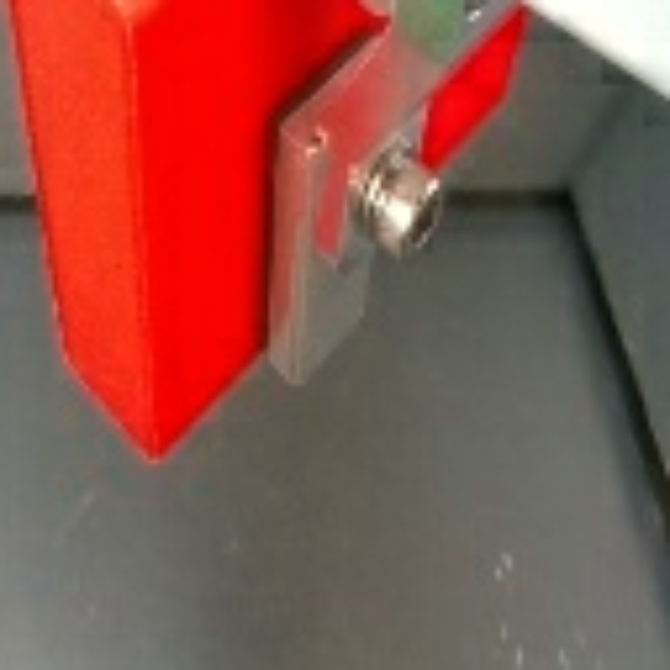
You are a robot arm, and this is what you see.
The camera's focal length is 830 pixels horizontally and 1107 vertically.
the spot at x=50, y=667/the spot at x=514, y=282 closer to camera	The spot at x=50, y=667.
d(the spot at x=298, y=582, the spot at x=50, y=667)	2.8 inches.
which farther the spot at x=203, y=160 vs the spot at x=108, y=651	The spot at x=108, y=651.
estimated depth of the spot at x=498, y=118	12.1 inches.
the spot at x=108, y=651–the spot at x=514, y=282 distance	6.8 inches.
